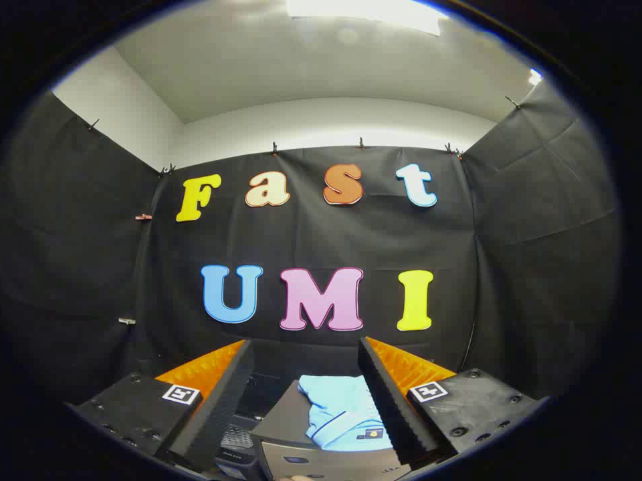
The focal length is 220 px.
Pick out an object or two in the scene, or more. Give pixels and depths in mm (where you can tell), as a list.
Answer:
- light blue garment [342, 411]: 297 mm
- bright light [364, 10]
- grey box-like machine [285, 417]
- grille [238, 437]

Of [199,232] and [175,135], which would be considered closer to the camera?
[199,232]

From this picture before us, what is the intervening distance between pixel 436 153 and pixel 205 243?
1.46 meters

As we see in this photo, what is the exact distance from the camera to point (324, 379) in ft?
1.45

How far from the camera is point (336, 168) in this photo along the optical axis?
1.11 metres

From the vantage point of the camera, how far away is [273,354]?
2.635 ft

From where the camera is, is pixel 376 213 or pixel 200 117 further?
pixel 200 117

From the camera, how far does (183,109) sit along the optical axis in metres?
1.92

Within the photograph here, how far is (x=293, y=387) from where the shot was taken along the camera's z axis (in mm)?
437

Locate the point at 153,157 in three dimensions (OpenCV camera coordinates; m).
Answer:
(-1.803, -1.076, 1.706)

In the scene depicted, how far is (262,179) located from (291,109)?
1688mm

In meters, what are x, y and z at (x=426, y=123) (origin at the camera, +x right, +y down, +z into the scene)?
(1.226, -1.543, 1.957)

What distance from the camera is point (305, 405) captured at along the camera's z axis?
13.54 inches

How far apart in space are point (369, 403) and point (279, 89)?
9.884ft

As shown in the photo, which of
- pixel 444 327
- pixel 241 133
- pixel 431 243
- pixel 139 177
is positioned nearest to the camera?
pixel 444 327

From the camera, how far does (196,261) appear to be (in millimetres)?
982

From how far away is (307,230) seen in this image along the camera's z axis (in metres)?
1.00

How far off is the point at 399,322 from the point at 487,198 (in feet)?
2.74
